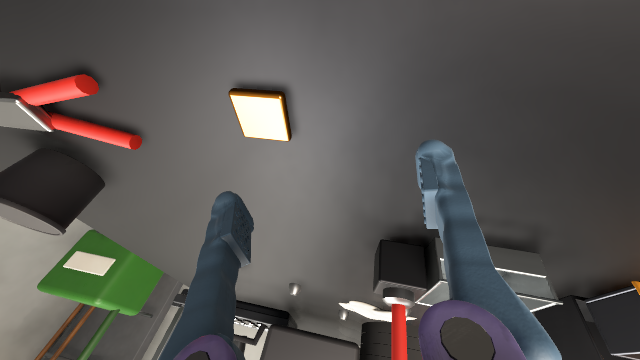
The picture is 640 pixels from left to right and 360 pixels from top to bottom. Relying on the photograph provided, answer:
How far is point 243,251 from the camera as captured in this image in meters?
0.111

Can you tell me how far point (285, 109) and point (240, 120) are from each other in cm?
6.7

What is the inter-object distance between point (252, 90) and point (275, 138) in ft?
0.219

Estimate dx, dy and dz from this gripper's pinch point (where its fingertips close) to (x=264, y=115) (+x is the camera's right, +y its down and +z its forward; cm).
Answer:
(-7.3, -8.4, 14.9)

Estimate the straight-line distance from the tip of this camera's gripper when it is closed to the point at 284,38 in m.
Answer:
0.174

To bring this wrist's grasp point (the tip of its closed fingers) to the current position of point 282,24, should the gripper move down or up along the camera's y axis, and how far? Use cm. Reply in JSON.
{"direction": "up", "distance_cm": 15.1}

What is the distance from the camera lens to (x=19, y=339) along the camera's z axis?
223.5cm

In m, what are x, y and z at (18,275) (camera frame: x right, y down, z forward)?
(-2.865, 0.907, 2.171)

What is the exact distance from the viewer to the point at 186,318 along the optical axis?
0.241 ft

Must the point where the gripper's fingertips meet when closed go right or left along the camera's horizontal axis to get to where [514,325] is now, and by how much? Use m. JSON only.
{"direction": "right", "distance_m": 0.037}

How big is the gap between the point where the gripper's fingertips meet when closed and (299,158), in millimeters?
222

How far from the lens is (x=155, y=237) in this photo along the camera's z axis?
803mm

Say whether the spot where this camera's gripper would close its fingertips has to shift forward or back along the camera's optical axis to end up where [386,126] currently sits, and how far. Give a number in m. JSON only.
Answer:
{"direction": "forward", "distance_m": 0.142}

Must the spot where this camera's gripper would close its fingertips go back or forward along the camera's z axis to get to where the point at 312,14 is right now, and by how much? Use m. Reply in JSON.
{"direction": "forward", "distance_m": 0.070}

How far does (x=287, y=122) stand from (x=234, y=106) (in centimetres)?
6.8

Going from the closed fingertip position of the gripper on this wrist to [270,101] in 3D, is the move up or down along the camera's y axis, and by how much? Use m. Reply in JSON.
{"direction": "up", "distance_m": 0.096}

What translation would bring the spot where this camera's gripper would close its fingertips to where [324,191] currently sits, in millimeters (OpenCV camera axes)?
(4, 16, 267)

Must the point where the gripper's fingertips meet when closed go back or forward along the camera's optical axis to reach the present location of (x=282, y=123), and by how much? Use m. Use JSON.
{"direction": "forward", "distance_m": 0.153}

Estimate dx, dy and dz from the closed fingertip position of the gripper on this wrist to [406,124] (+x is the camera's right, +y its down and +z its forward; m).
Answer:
(0.098, -0.070, 0.135)

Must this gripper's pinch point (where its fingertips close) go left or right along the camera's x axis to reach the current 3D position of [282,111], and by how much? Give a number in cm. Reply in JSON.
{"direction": "left", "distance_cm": 4.9}
